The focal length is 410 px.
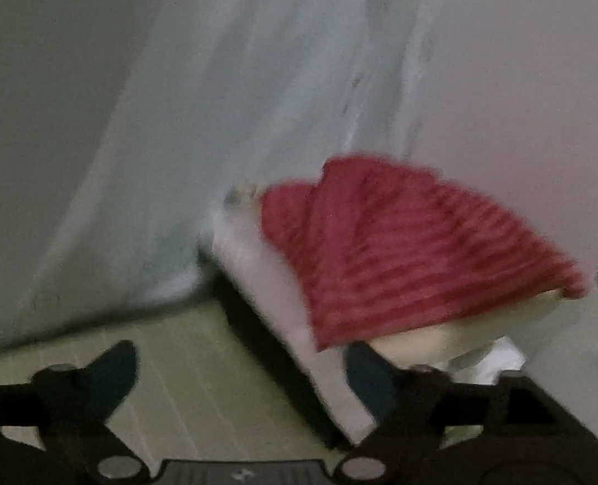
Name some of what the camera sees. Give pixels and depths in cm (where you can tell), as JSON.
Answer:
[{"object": "pale curtain", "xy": [76, 97], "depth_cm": 30.9}, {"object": "folded red checked garment", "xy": [403, 257]}]

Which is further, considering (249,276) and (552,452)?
(249,276)

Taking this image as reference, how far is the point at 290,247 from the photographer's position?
31.6 centimetres

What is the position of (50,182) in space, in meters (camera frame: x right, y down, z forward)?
(-0.231, -0.058, 0.336)

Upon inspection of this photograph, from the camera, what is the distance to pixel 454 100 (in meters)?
0.450

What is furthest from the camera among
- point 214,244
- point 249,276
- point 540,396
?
point 214,244

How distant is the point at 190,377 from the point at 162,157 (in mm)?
223

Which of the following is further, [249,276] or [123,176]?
[123,176]

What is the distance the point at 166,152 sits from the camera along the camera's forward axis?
402mm

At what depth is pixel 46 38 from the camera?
261mm

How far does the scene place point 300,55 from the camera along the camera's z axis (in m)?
0.430

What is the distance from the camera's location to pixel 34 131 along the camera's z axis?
0.980ft

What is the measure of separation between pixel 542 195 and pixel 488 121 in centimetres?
10.2

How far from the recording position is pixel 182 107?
15.15 inches

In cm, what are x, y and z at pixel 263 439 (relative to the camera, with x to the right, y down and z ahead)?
(-2.7, 16.9, 32.9)

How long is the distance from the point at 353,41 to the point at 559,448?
1.590ft

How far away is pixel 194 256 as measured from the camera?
48.3 centimetres

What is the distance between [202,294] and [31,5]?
362 millimetres
